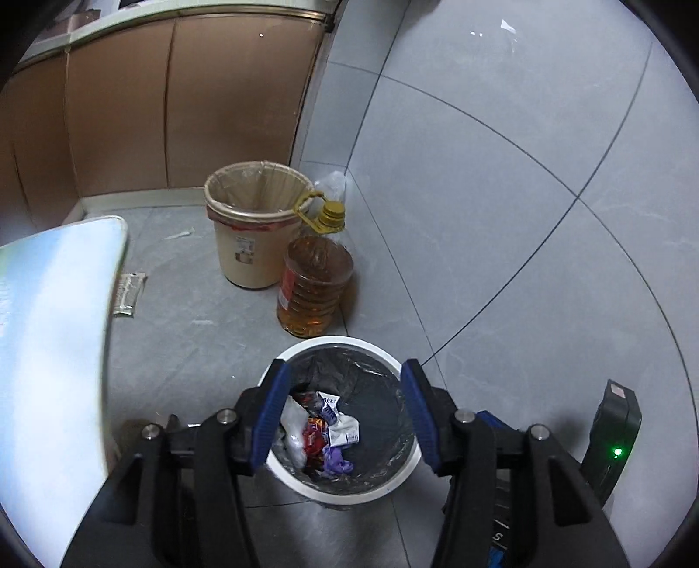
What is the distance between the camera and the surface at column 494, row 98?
23.7 cm
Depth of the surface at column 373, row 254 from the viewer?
58.9 cm
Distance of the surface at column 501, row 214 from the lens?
26.4 cm
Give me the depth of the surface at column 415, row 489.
40.4 cm
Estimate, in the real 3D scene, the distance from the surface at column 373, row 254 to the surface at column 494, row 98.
41.0 cm
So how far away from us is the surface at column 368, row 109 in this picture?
57.9 cm
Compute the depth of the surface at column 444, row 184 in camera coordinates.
35.5 cm
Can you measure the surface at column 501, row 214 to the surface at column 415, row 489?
49.2 cm
